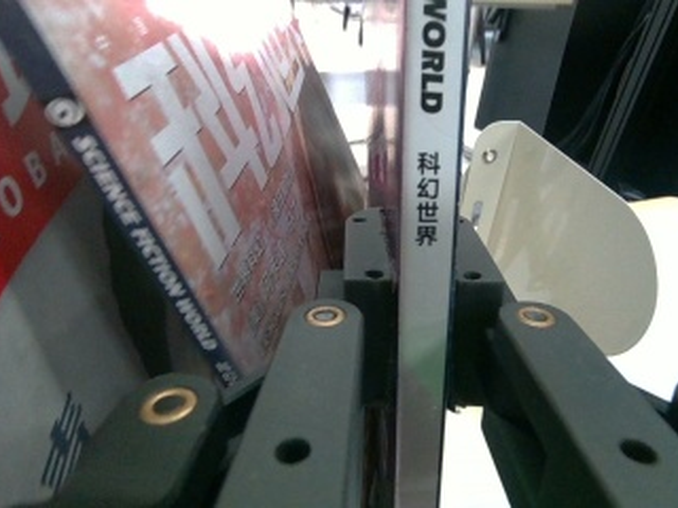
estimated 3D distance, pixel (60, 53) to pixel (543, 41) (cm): 188.1
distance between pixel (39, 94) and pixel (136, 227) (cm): 2.3
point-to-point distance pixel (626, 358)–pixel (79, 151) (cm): 38.5
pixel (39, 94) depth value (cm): 6.6
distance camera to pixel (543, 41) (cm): 160.5
